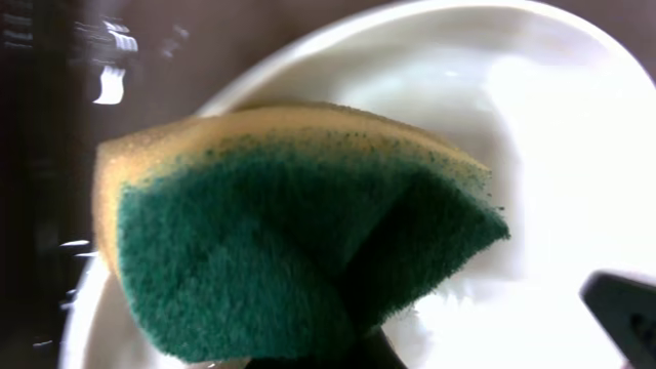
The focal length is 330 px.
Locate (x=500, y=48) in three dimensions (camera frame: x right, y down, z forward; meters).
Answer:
(0.047, -0.037, 0.090)

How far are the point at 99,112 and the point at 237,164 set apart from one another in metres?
0.04

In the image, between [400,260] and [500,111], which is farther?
[500,111]

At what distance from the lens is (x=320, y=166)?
0.211ft

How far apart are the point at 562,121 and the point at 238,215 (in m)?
0.11

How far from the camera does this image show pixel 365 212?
0.07 meters

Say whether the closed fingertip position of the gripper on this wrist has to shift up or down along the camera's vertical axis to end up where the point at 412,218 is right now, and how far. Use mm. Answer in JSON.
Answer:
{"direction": "up", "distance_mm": 27}

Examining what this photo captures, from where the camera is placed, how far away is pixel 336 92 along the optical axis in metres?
0.08

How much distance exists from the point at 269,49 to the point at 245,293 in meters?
0.06

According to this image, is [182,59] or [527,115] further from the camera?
[527,115]

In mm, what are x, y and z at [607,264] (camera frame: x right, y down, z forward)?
(112, 32, 131)

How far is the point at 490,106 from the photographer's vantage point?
0.10 metres

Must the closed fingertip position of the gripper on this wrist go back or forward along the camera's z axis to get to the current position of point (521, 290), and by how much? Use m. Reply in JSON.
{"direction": "forward", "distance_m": 0.036}

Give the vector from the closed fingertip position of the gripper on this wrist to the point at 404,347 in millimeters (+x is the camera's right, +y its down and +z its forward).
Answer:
(29, 26, 27)

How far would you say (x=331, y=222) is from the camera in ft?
0.22

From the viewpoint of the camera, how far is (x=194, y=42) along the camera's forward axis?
2.90 inches

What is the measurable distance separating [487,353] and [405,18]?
0.425ft

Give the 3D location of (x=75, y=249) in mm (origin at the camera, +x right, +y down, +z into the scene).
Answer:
(-60, 15, 79)

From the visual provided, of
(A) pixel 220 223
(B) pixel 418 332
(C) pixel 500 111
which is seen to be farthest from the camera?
(B) pixel 418 332

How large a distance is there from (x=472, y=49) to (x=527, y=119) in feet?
0.11

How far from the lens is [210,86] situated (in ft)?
0.26

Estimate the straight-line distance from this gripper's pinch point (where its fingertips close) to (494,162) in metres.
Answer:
0.07

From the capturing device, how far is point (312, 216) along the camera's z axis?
66mm

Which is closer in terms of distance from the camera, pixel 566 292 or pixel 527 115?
pixel 527 115

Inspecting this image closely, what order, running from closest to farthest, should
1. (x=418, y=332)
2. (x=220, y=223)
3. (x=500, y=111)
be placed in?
(x=220, y=223) → (x=500, y=111) → (x=418, y=332)

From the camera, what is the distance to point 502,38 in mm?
89

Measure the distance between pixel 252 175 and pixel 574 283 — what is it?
14.0 cm
